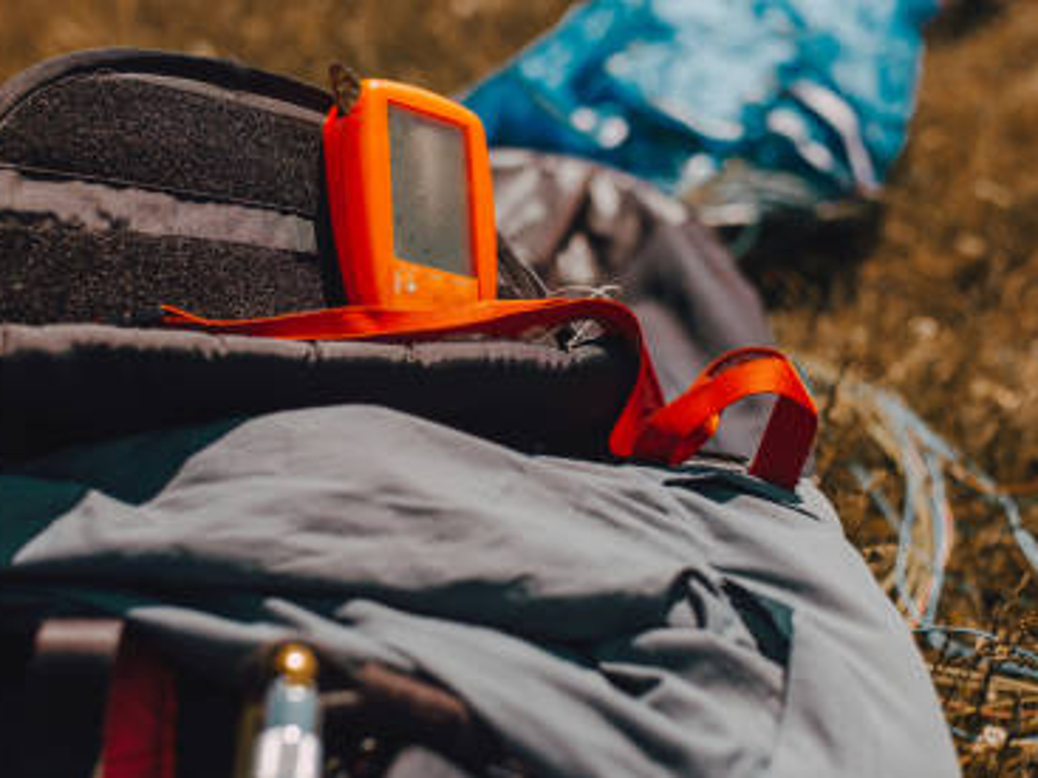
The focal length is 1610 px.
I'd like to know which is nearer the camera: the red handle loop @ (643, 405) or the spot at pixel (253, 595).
the spot at pixel (253, 595)
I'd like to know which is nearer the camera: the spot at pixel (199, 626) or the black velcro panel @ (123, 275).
the spot at pixel (199, 626)
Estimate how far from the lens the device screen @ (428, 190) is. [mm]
roughly 820 millimetres
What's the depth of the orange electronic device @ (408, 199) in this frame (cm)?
roughly 80.8 centimetres
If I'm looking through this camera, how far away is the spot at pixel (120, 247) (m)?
roughly 0.726 metres
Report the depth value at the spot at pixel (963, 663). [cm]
roughly 84.8 centimetres
